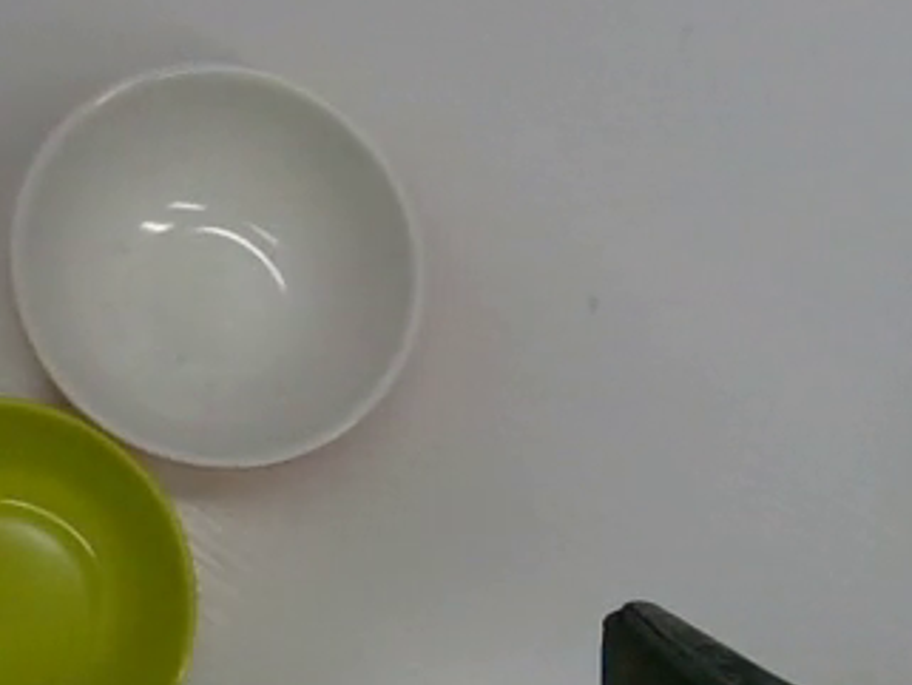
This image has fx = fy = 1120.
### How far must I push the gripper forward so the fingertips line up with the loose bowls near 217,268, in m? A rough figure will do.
0.21 meters along the approach axis.

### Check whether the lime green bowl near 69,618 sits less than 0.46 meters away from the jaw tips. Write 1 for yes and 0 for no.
1

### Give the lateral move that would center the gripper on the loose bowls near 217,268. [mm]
Probably 33 millimeters to the left.

